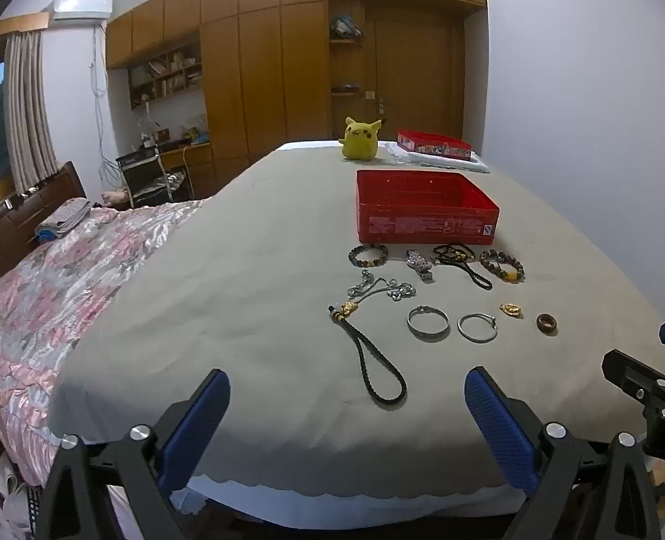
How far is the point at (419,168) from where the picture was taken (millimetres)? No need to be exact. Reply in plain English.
It's about 916 millimetres away.
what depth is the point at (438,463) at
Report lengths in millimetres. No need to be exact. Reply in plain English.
The camera is 205 millimetres from the point at (438,463).
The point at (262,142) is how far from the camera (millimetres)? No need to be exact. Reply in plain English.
2367 millimetres from the camera.
